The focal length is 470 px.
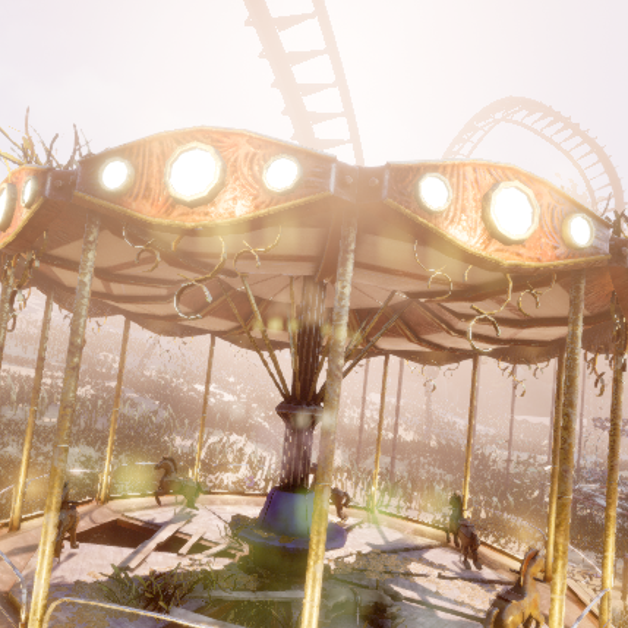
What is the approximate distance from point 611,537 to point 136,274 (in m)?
5.73

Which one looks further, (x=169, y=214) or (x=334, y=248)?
(x=334, y=248)

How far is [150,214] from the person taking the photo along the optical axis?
3.08m

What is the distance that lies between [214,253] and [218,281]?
2.27 m

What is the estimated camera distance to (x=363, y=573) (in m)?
6.12

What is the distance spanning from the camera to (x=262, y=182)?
2.96 meters

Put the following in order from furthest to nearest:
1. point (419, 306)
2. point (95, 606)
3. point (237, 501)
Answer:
point (237, 501) → point (419, 306) → point (95, 606)

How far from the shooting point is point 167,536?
659 centimetres

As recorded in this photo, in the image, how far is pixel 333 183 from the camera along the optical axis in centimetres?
289

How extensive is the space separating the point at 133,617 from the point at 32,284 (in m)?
4.48

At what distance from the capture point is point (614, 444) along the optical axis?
4.86 metres

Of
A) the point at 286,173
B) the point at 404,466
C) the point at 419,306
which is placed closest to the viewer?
the point at 286,173

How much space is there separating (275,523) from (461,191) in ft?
15.4

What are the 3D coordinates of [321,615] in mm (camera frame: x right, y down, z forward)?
(80, 3243, 4711)

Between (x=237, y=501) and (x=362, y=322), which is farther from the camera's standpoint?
(x=237, y=501)

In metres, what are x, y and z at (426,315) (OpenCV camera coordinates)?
(1.65, 0.05, 6.99)

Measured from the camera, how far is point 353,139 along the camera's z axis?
15.3 metres

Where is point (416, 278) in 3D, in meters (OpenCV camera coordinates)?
(0.91, -0.29, 4.27)

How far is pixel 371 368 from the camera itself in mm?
59014

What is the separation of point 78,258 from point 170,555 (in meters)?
3.99

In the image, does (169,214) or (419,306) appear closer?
(169,214)

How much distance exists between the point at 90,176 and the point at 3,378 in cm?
2740

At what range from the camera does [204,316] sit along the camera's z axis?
776 cm
